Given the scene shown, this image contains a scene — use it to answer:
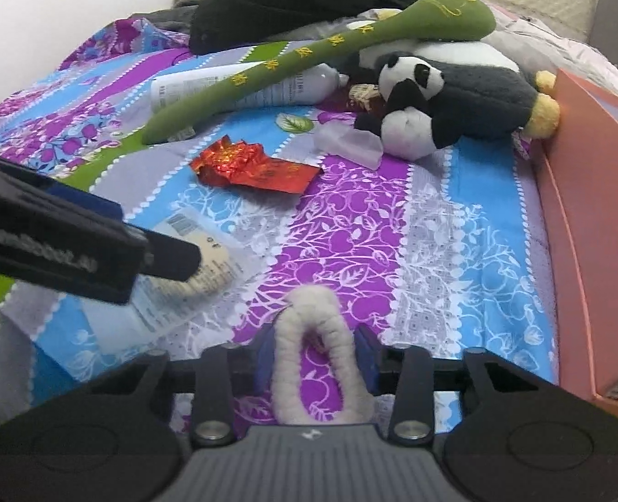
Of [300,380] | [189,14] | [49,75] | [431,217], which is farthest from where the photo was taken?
[189,14]

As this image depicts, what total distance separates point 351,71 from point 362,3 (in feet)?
0.966

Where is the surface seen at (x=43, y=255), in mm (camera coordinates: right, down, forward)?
(-73, 1, 73)

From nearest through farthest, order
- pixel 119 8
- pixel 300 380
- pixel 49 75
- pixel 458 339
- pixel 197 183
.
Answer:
pixel 300 380
pixel 458 339
pixel 197 183
pixel 49 75
pixel 119 8

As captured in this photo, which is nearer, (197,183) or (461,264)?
(461,264)

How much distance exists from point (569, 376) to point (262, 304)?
0.181 meters

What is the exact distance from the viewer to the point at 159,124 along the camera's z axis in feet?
1.051

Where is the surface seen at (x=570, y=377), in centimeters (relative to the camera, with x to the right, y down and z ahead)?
(14.5, 7.0, 13.7)

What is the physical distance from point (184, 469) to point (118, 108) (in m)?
0.434

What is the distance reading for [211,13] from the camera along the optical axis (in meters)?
0.520

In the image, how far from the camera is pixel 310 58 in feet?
1.044

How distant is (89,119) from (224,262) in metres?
0.301

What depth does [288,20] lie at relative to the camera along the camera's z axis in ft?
1.726

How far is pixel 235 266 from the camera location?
21.0 cm

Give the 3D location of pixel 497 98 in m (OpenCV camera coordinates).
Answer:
(0.181, -0.147, 0.267)

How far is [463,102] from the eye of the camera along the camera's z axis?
0.281 meters

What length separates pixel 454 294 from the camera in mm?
193

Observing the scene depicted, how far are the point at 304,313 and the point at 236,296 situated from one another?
5.9 centimetres

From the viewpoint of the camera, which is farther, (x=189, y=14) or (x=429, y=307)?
(x=189, y=14)

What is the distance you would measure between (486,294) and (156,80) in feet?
1.289

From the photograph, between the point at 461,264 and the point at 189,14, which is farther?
the point at 189,14

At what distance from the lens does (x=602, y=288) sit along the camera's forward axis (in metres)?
0.137

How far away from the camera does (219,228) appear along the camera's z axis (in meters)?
0.238
